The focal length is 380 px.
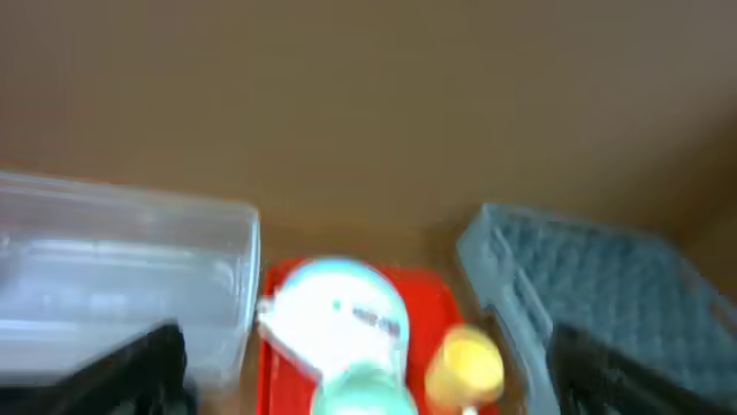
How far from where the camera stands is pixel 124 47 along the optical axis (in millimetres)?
447

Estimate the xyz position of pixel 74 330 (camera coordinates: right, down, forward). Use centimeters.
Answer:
(-31.9, 13.2, 39.9)

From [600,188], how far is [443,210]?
319mm

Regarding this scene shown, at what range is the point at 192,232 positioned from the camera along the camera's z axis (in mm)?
480

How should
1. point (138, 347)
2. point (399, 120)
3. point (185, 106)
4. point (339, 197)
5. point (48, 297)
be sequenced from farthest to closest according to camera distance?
1. point (339, 197)
2. point (399, 120)
3. point (185, 106)
4. point (48, 297)
5. point (138, 347)

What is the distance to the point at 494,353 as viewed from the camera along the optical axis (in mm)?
456

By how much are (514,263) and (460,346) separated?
0.648 feet

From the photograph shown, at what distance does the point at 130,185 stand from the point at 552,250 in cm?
75.0

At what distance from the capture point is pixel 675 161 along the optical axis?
28.03 inches

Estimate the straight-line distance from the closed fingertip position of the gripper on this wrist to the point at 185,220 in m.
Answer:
0.437

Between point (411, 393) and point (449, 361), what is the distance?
80 mm

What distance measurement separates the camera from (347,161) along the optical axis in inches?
23.82

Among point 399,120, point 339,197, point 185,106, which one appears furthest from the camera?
point 339,197

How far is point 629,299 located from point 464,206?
0.347 m

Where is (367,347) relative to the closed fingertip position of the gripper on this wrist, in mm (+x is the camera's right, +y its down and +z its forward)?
(-1, 153, 405)

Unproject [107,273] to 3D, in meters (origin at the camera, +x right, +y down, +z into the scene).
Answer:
(-0.323, 0.081, 0.457)

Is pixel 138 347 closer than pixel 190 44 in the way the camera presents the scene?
Yes

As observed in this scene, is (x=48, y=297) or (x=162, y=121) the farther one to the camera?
(x=162, y=121)

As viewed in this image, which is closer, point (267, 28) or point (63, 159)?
point (267, 28)

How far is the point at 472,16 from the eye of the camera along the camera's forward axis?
0.483 meters

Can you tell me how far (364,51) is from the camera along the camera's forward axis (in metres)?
0.496

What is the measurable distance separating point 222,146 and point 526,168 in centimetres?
51.4

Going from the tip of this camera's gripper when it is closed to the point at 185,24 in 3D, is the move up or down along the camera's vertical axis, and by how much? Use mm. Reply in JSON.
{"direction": "up", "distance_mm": 252}

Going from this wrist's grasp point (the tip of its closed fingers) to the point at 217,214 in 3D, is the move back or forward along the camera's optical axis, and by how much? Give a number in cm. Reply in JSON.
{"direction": "forward", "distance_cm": 37.4}

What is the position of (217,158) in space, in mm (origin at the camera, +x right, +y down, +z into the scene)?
(-231, -75, 566)

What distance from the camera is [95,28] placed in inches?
16.87

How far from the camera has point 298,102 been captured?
1.731ft
